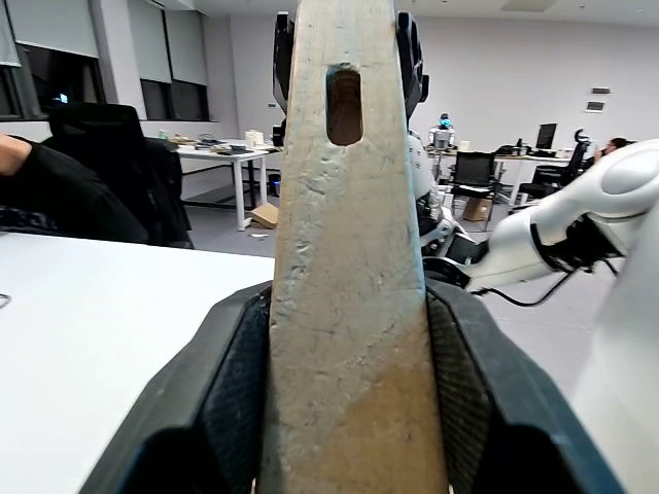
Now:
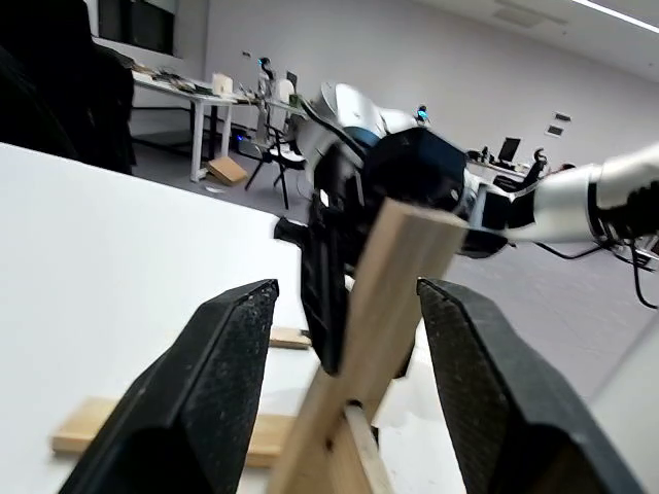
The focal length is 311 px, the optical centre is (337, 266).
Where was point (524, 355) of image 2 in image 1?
on the gripper
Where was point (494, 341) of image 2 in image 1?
on the gripper
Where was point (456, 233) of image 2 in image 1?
moved
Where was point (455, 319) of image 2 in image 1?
on the gripper
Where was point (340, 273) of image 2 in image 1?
moved
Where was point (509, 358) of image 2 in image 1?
on the gripper
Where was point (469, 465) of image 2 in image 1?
on the gripper
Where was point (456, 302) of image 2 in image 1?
on the gripper
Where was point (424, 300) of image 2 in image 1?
on the gripper
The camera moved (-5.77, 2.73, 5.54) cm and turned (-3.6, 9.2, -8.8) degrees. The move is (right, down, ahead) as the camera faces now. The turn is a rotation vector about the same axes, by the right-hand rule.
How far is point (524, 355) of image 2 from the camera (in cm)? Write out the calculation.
Same point in image 1: it moves with the camera, so can't triangulate
Depth by eye ≈ 5.8 cm
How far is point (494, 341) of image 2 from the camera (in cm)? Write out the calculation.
Same point in image 1: it moves with the camera, so can't triangulate
Depth by eye ≈ 6.1 cm
